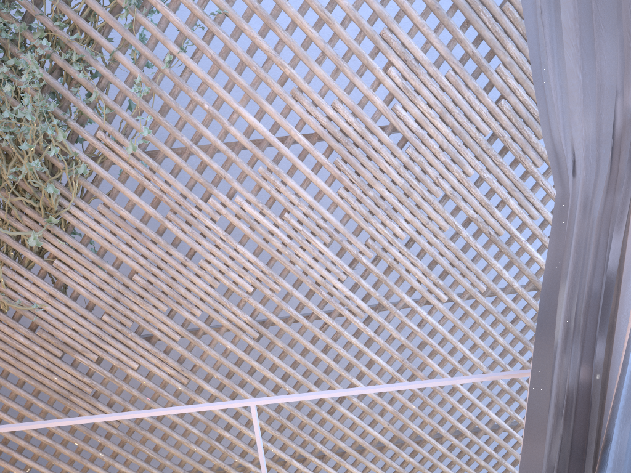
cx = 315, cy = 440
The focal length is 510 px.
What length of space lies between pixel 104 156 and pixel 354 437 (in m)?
1.72

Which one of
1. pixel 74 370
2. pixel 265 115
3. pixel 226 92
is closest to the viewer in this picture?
pixel 226 92

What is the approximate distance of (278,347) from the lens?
12.5ft

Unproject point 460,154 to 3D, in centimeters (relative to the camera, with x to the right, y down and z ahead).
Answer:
(64, -127, 226)

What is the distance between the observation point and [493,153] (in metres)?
2.27

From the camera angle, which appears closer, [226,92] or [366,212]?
[226,92]

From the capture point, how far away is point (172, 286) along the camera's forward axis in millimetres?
2331

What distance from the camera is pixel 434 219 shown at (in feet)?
7.72

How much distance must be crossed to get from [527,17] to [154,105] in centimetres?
326

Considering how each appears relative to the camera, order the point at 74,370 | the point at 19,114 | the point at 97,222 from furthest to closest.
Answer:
the point at 74,370
the point at 97,222
the point at 19,114

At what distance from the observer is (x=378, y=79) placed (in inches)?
83.5

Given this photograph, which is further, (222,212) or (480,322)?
(480,322)

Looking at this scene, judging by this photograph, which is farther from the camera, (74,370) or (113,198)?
(74,370)

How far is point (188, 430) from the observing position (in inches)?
105

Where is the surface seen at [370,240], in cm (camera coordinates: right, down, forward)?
(26, -93, 235)

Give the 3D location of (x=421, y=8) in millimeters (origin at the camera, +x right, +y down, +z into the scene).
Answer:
(625, -2538, 2982)

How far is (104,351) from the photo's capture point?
242cm

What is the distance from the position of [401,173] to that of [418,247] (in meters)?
1.32

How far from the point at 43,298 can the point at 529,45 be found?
224 cm

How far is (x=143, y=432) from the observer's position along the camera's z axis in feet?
8.49

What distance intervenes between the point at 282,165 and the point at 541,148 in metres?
1.67

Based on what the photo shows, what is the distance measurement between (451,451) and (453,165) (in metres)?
1.45

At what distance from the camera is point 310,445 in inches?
163
